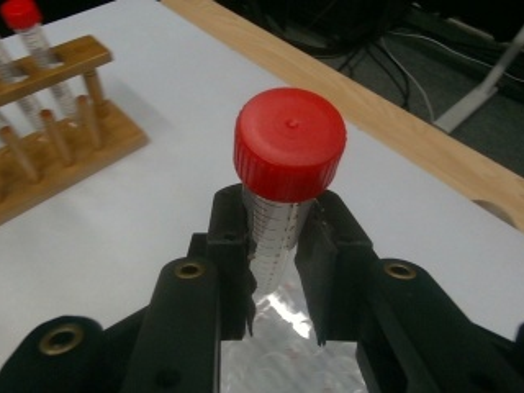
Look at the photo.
The width of the red cap at (x=290, y=136) is 1.8 centimetres.
The red cap at (x=290, y=136) has a depth from the camera of 5.8 centimetres.
